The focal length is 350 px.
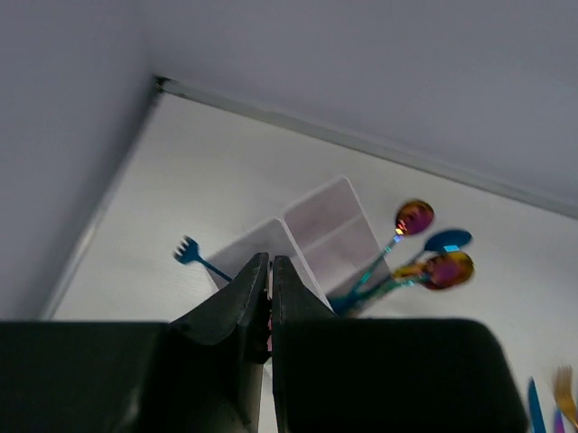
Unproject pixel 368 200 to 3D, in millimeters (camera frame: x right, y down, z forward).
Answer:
(132, -34, 561)

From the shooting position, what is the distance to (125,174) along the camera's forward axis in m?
0.521

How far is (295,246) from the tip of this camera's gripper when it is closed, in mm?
241

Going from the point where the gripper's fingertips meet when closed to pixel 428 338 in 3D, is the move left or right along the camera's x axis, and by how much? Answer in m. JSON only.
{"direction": "right", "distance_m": 0.019}

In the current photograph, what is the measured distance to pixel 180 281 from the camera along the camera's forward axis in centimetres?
47.4

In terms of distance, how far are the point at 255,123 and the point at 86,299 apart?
1.185 feet

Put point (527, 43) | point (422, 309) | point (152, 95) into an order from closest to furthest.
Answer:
point (527, 43), point (422, 309), point (152, 95)

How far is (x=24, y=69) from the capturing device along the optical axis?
13.54 inches

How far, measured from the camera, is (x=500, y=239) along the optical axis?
0.569 m

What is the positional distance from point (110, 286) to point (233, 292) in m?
0.422

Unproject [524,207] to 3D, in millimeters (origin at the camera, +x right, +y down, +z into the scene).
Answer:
(410, -26, 600)

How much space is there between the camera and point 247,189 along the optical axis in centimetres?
53.9

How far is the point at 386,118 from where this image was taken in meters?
0.556

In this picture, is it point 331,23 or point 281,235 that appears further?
point 331,23

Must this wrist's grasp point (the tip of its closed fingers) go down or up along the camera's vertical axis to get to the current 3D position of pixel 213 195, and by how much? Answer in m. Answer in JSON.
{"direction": "up", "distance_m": 0.057}

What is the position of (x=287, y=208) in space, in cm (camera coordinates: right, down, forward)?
(0.2, -1.4, 38.3)

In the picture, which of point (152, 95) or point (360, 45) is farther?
point (152, 95)

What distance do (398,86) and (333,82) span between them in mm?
93

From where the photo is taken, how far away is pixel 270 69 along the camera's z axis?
0.525 m

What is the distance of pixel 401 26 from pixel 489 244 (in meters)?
0.359

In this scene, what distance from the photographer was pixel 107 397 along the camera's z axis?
0.106ft

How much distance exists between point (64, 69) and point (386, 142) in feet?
1.544

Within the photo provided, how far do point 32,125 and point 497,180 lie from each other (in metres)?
0.683

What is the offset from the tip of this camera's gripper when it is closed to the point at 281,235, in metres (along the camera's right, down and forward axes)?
(0.001, -0.001, 0.250)

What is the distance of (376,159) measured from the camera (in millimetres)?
594

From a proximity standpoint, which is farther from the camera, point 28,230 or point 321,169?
point 321,169

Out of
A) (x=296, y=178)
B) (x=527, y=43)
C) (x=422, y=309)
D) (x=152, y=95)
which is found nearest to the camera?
(x=527, y=43)
